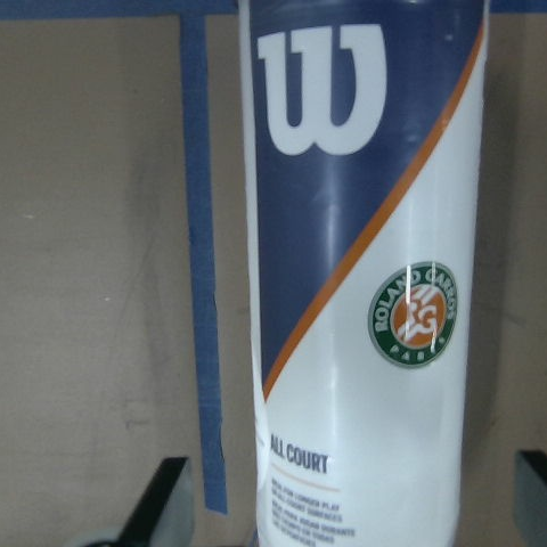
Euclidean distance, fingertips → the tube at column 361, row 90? 0.108m
